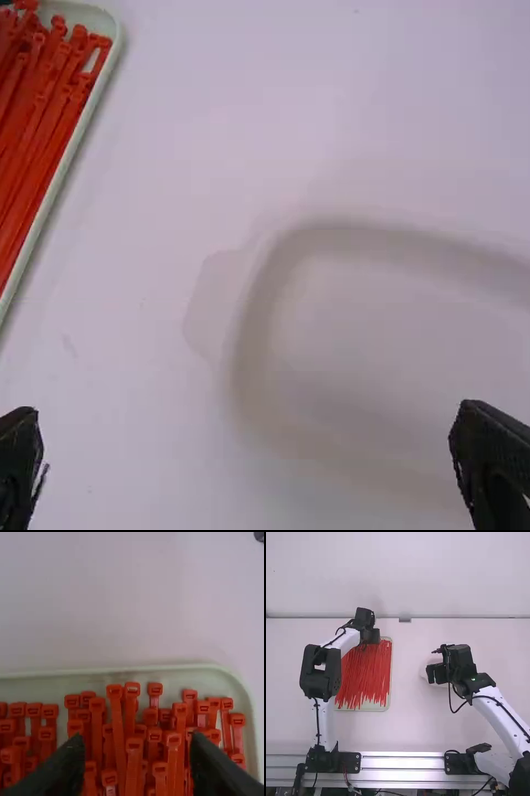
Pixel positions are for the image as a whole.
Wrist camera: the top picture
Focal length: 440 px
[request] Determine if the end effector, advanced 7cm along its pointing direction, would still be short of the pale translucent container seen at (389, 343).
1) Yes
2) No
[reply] 1)
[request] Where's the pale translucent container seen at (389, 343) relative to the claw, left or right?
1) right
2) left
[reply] 1)
